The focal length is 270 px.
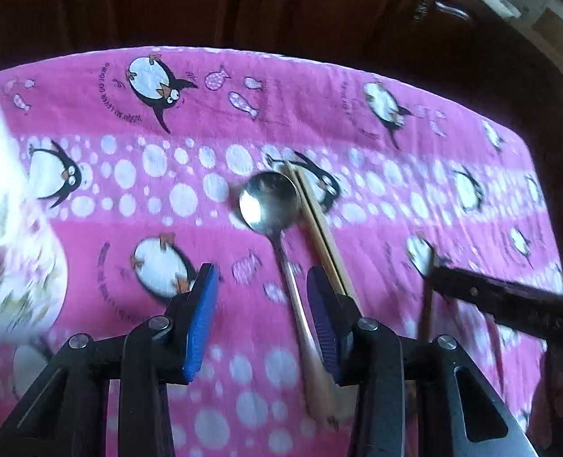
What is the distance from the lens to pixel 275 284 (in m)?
0.159

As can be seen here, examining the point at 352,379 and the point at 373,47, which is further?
the point at 373,47

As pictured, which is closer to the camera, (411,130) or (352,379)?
(352,379)

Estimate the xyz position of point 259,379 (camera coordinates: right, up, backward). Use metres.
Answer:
(-0.011, -0.082, -0.133)

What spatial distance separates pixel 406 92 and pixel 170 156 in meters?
0.218

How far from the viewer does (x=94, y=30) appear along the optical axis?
1.292 feet

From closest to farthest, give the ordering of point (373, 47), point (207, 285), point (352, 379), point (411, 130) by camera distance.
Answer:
1. point (352, 379)
2. point (207, 285)
3. point (411, 130)
4. point (373, 47)

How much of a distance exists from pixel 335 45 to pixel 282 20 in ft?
0.535

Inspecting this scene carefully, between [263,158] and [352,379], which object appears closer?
[352,379]

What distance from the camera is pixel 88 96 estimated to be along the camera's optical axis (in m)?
0.148

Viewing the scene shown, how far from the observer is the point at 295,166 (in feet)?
0.650

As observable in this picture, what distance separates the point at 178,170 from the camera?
0.174 metres

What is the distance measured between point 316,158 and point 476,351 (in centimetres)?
21.2

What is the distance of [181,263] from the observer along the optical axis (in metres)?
0.150

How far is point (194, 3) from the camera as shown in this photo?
0.423 meters

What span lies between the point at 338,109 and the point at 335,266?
0.123 m

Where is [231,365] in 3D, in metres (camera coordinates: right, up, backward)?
(-0.025, -0.074, -0.133)

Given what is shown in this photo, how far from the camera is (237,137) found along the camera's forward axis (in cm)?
18.9

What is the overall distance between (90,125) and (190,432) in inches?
8.30

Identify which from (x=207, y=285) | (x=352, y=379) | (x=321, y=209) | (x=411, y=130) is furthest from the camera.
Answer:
(x=411, y=130)

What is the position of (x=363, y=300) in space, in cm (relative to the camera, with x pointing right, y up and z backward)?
(5.3, -4.7, -16.9)

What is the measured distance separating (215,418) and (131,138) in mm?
188

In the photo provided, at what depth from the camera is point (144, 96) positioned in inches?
6.37
